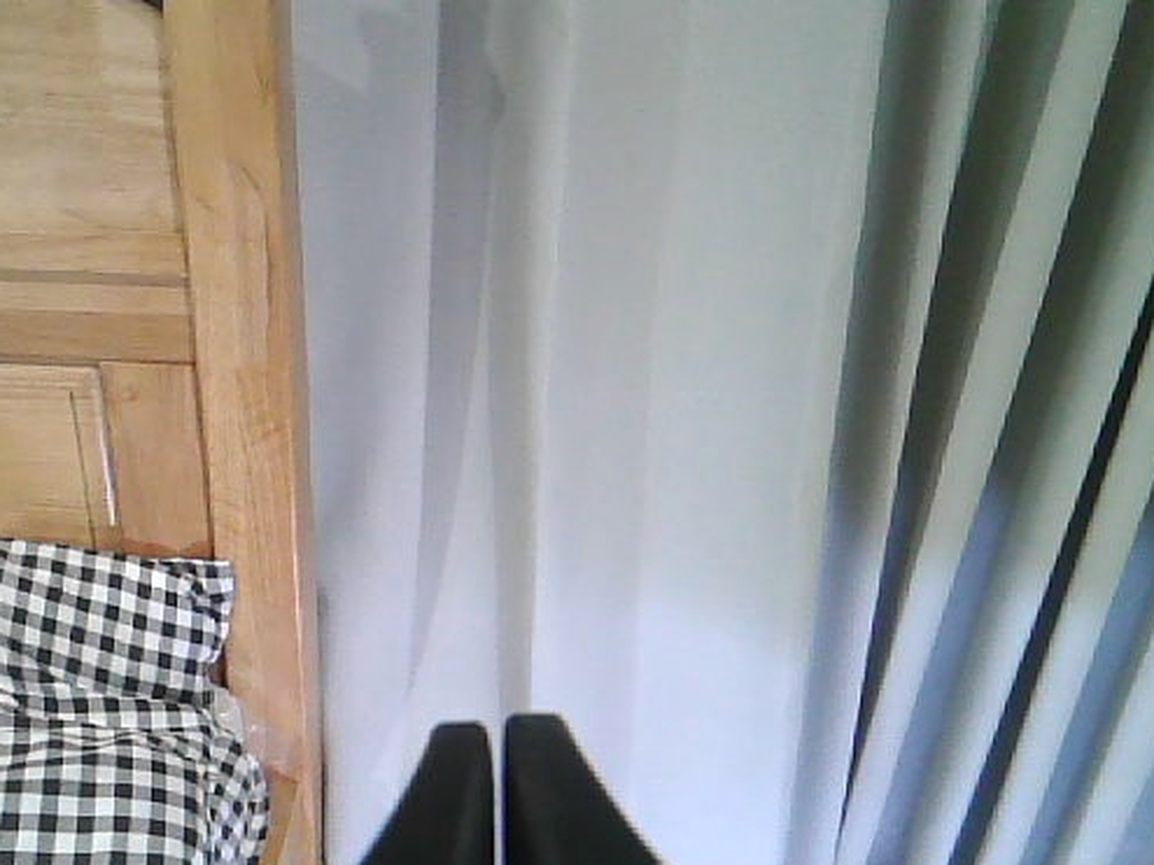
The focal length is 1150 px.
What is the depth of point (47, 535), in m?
0.828
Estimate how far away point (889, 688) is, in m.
1.089
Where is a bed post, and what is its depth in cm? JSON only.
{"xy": [224, 45], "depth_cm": 67.3}
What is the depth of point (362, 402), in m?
0.898
